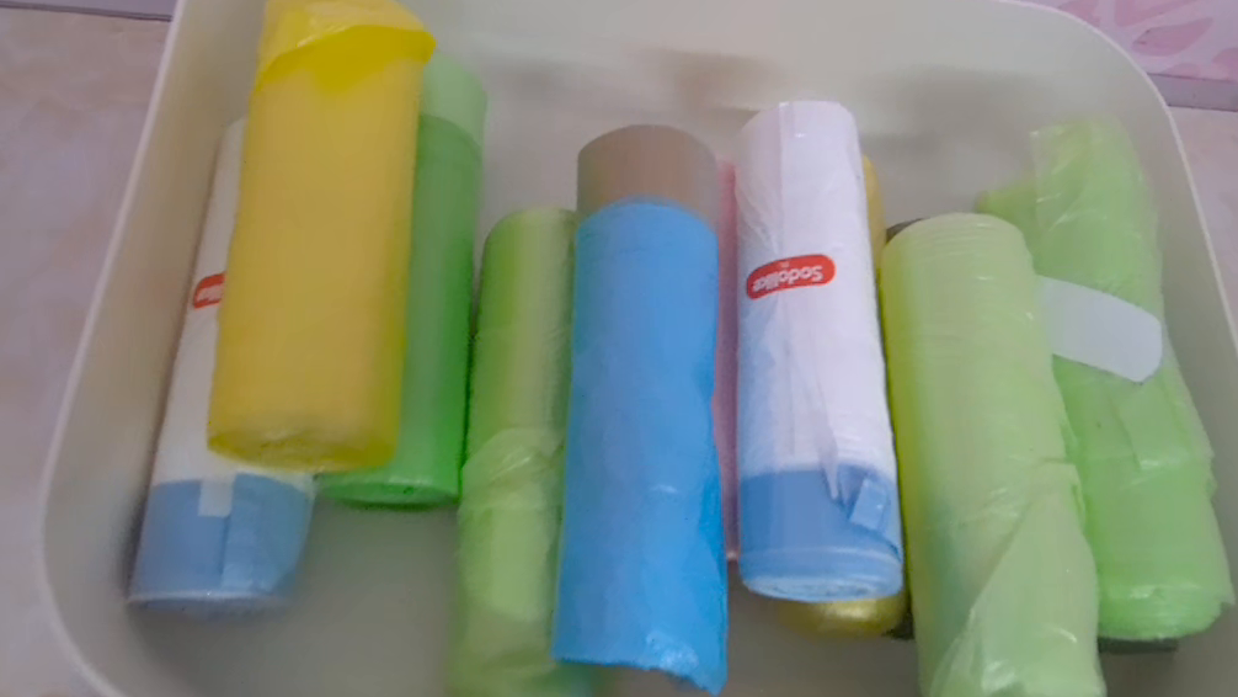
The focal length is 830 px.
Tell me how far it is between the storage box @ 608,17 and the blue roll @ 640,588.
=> approx. 21.3 cm
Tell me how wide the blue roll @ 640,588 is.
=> approx. 4.0 cm
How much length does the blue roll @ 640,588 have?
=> approx. 11.9 cm
